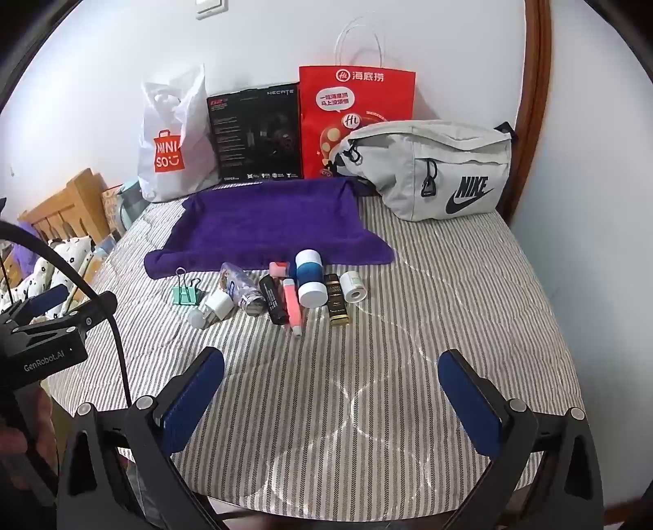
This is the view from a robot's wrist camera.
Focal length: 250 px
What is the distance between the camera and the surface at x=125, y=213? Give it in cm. 52.5 centimeters
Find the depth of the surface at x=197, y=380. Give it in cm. 7.9 centimeters
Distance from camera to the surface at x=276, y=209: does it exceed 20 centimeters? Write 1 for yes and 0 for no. 1
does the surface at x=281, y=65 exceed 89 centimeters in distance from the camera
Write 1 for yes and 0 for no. 0
